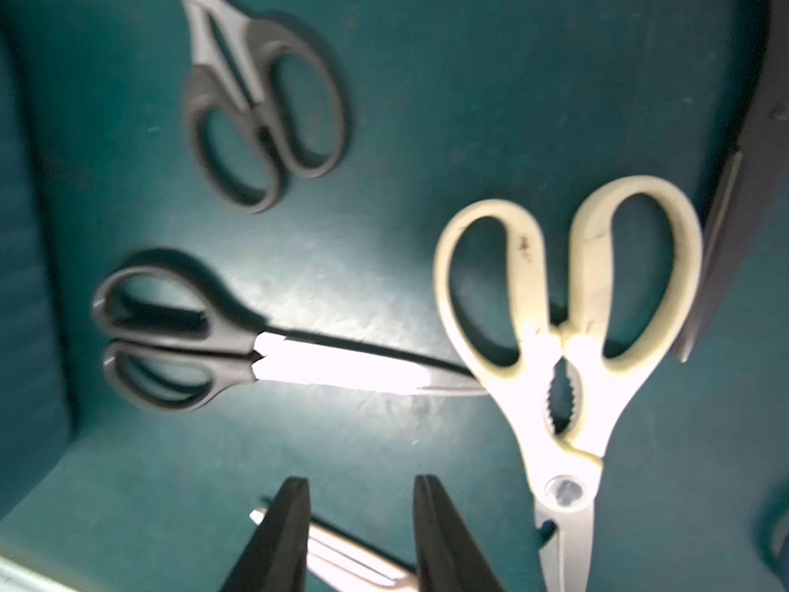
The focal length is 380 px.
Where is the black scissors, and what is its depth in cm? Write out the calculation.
Location: (258, 39)
Edges: (184, 89), (328, 68)
Size in the image = √((328 - 184)² + (89 - 68)²) = 146 px
Actual size ≈ 5.3 cm
Distance from the camera = focal length · actual size / size in the image = 380 · 5.3 / 146 = 13.8 cm
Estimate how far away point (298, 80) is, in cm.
13.4
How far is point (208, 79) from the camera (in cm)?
13.5
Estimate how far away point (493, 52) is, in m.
0.121
